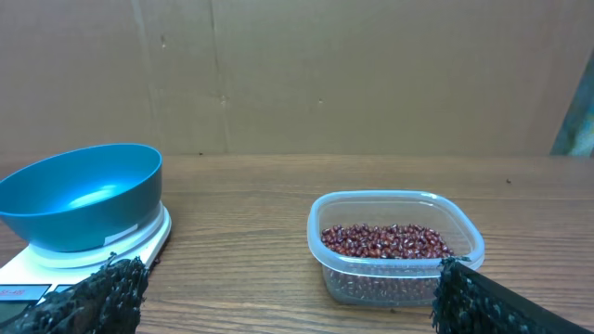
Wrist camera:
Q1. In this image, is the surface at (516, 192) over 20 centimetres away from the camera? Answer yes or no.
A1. yes

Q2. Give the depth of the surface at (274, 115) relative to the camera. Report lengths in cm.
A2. approx. 60 centimetres

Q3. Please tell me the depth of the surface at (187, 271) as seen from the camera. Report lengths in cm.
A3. approx. 34 centimetres

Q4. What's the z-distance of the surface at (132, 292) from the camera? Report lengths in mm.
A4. approx. 87 millimetres

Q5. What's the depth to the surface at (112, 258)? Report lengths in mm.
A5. approx. 321 millimetres

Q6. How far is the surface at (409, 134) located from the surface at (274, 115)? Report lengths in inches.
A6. approx. 11 inches

